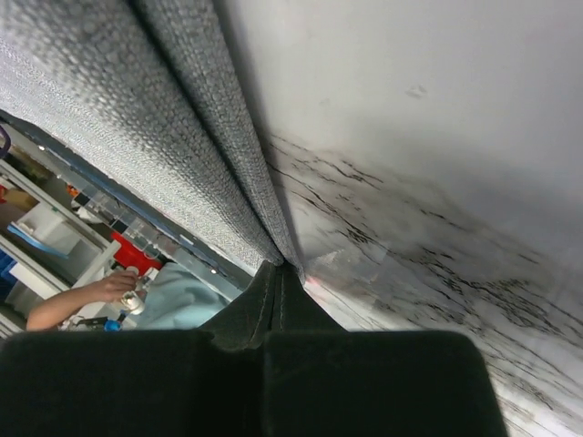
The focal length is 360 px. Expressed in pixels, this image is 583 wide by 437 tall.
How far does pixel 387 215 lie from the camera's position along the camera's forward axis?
0.07m

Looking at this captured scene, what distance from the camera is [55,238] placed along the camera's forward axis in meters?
2.01

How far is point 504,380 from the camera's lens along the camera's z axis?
0.365 feet

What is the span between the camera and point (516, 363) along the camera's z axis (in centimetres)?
9.3

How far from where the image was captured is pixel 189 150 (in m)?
0.07

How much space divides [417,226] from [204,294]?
104.8cm

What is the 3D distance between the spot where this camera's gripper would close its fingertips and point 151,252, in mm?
963

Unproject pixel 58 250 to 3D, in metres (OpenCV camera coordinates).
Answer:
(-1.365, 0.176, 2.053)

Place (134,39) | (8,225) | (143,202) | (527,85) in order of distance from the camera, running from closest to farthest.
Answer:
(527,85) → (134,39) → (143,202) → (8,225)

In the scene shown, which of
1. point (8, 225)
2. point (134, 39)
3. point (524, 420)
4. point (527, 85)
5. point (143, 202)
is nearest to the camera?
point (527, 85)

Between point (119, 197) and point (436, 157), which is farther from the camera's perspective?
point (119, 197)

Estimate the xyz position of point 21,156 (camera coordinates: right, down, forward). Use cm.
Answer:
(-172.0, -40.6, 222.9)

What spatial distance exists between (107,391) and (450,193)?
48mm

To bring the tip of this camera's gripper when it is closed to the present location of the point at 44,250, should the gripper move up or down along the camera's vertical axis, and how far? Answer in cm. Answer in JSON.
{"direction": "down", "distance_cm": 15.3}

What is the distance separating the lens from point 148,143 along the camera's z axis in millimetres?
71

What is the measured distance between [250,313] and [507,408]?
0.12 meters

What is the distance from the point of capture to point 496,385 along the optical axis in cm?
12.1

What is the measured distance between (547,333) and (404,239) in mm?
33

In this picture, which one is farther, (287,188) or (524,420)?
(524,420)

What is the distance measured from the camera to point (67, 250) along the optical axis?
209.3 cm

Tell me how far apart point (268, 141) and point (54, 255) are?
246.6 centimetres

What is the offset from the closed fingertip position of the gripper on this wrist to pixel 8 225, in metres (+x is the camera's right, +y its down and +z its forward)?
(-1.630, 0.009, 1.876)

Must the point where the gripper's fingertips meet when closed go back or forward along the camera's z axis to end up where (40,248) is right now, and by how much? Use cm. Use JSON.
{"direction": "forward", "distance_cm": 183.2}

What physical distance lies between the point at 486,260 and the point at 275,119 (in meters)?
0.04

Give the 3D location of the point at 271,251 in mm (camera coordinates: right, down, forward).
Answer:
(-8, 11, 122)

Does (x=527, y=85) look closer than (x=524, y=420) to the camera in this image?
Yes

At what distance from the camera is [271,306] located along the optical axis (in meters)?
0.10
